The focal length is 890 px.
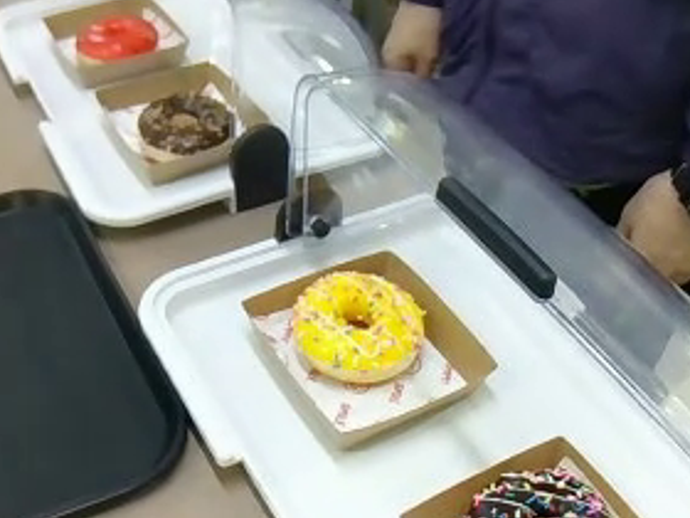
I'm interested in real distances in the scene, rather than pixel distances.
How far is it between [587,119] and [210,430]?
43.6 cm

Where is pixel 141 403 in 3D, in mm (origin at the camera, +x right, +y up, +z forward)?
(-141, -100, 602)

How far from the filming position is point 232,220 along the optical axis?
0.762 meters

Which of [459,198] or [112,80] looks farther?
[112,80]

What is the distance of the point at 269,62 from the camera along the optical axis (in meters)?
0.717

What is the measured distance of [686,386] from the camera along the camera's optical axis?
0.416m

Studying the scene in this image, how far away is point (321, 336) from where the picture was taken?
612 millimetres

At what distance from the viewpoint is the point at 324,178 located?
0.697 m

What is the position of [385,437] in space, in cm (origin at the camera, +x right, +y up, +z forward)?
(2.8, -11.9, 58.9)

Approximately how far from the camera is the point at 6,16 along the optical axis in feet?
3.267

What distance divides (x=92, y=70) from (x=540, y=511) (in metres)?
0.642

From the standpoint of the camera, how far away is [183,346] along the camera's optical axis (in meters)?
0.637

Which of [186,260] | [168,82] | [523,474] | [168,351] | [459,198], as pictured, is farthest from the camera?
[168,82]

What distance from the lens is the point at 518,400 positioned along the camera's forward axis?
0.619 m

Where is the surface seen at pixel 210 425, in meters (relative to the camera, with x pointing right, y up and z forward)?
(-0.087, -0.108, 0.567)

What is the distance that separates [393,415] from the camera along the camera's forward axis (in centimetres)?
58.5

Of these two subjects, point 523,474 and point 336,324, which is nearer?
point 523,474

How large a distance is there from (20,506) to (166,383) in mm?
136

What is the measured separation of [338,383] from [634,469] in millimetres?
213

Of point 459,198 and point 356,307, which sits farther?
point 356,307

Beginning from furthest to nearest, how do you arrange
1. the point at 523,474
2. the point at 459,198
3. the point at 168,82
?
the point at 168,82 → the point at 523,474 → the point at 459,198

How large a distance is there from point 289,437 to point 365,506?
0.238ft

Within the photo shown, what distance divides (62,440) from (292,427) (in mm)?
156
